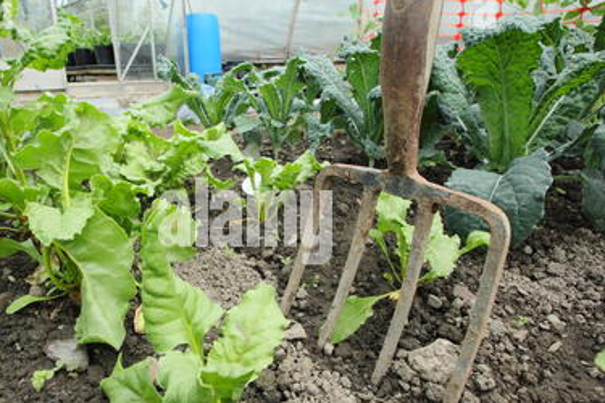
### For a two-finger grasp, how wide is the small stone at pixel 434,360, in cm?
About 4.9 centimeters, judging by the image.

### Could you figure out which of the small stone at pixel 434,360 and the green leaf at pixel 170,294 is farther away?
It's the small stone.

